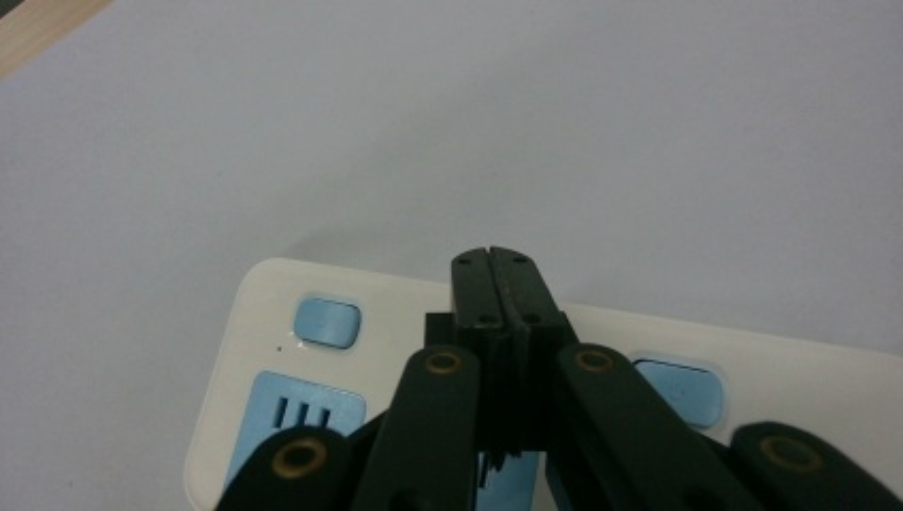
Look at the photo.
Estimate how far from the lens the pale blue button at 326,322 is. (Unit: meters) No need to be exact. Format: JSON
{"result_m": 0.12}
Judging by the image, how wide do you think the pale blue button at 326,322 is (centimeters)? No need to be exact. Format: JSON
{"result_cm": 1}
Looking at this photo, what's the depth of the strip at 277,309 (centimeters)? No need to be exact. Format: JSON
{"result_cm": 13}
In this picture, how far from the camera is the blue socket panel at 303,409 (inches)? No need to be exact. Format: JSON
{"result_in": 5}
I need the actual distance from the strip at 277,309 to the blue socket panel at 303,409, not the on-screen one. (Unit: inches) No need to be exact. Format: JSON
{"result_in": 1}
